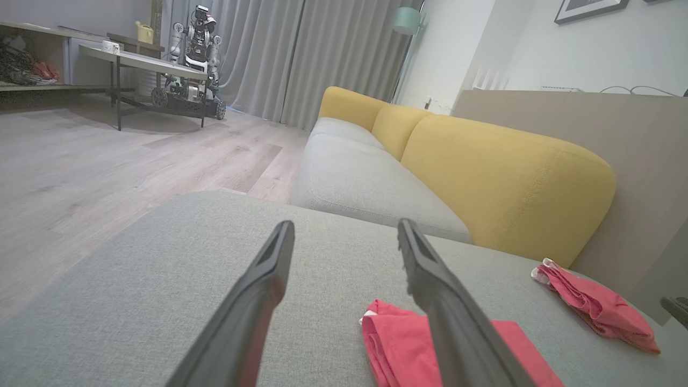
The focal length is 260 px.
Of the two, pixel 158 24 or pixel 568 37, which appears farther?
pixel 158 24

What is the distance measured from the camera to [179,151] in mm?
1673

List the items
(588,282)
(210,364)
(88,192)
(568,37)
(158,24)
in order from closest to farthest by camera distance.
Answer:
(210,364) < (588,282) < (88,192) < (568,37) < (158,24)

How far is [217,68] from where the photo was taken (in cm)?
276.4

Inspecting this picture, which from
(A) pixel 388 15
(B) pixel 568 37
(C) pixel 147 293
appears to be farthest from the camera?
(A) pixel 388 15

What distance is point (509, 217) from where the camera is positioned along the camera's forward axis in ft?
2.554

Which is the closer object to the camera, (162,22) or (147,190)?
(147,190)

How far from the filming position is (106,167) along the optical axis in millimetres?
1249

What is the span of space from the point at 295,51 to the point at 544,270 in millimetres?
3758

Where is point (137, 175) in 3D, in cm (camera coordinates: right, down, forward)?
(-100.3, -5.4, 126.1)

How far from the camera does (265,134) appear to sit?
2.768m

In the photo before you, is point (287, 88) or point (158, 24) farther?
point (287, 88)

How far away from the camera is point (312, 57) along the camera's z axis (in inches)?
139.44

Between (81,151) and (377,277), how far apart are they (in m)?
1.735

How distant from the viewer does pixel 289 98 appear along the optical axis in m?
3.686

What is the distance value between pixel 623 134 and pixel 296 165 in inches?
70.79

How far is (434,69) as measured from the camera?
245.7 cm

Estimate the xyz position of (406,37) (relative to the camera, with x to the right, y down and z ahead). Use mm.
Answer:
(841, -1973, 3424)

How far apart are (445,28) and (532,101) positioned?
5.489ft

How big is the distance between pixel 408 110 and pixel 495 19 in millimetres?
834

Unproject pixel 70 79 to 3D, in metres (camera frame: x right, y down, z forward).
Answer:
(-1.971, -0.777, 1.794)

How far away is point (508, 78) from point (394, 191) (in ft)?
4.996

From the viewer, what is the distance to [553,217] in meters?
0.738
